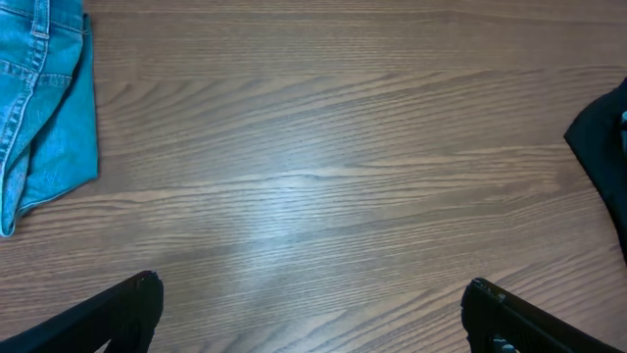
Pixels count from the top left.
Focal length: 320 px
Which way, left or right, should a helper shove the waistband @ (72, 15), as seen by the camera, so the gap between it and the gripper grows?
left
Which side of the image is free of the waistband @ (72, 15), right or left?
right
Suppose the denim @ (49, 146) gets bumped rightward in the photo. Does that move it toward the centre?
yes
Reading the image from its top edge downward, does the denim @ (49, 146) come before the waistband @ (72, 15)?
no
